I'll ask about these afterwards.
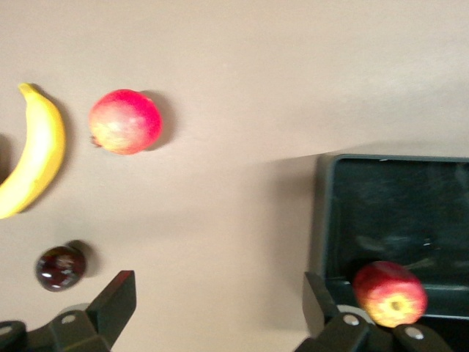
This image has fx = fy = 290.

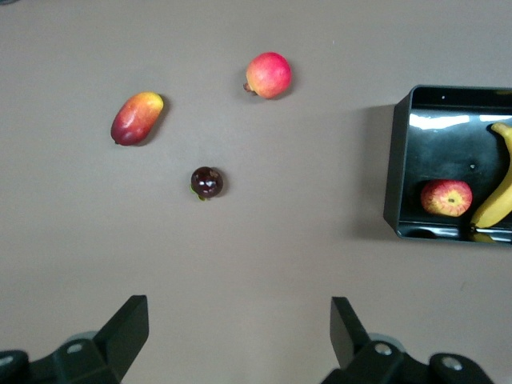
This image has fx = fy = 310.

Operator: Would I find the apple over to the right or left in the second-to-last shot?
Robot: Right
